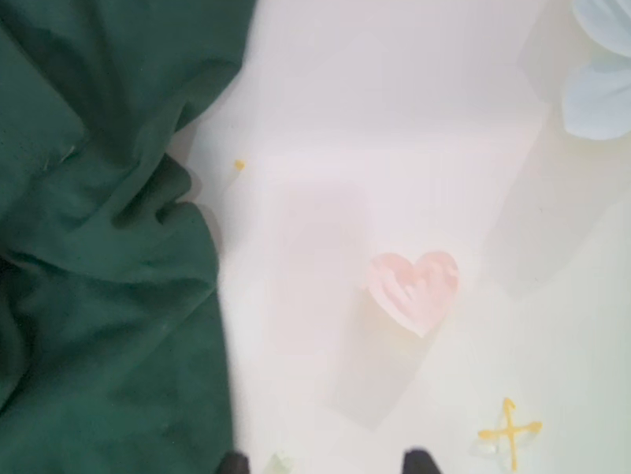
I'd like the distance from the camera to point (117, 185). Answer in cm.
around 20.9 cm
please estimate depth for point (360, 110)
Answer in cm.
around 21.9 cm
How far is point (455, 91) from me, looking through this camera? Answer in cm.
around 22.0 cm
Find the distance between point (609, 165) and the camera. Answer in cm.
around 22.3 cm
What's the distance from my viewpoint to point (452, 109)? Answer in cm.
around 22.0 cm
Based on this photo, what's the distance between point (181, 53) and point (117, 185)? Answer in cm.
around 5.6 cm
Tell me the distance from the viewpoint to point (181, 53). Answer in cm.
around 21.0 cm
